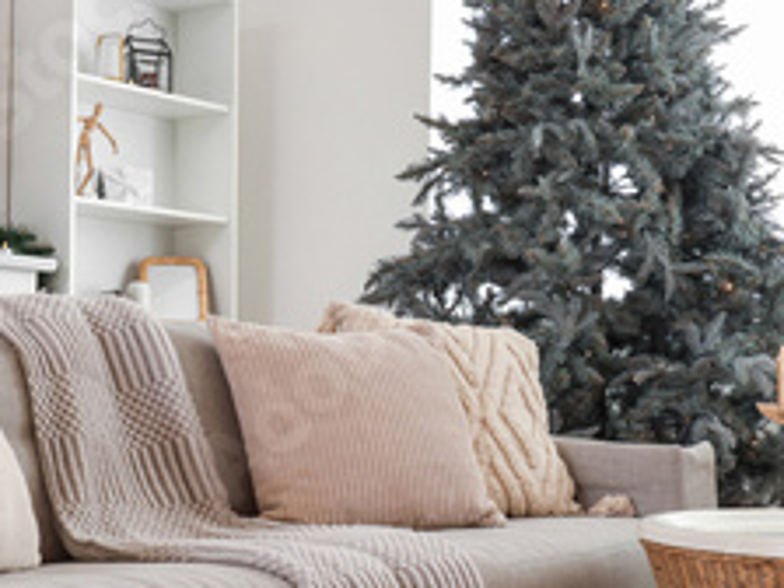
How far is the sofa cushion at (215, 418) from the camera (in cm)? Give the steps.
Edges: (185, 321), (255, 514)
Physical span: about 35.6 cm
Apparent span = sqrt((255 - 185)^2 + (514 - 321)^2) = 205 px
Focal length: about 1350 px
Distance from the camera = focal length * physical span / apparent span = 1350 * 35.6 / 205 = 234.4 cm
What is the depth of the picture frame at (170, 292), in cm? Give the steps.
Edges: (136, 279), (210, 279)
Physical span: about 26.8 cm
Apparent span = 210 - 136 = 74 px
Distance from the camera = focal length * physical span / apparent span = 1350 * 26.8 / 74 = 488.9 cm
